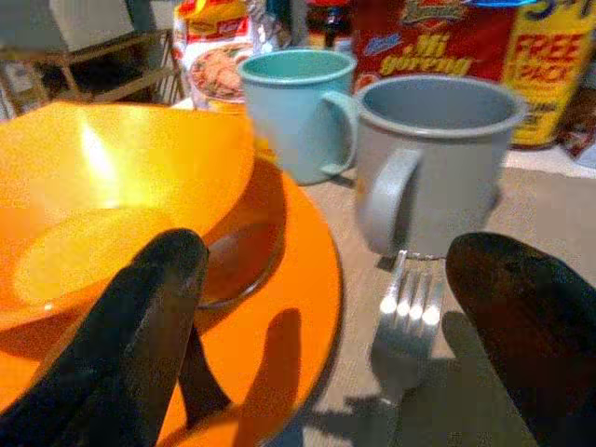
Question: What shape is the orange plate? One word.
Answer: Round

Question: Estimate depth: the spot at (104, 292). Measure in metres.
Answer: 0.066m

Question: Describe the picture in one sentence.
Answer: Two dark gripper fingers reach over a table with an orange plate, a tilted orange bowl, a fork and two mugs, with food packages behind them.

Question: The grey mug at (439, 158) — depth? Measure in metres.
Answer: 0.164m

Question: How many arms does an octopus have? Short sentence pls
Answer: An octopus has eight arms.

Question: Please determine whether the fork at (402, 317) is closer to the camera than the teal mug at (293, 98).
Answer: yes

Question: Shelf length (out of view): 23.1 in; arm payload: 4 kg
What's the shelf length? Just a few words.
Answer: 23.1 in

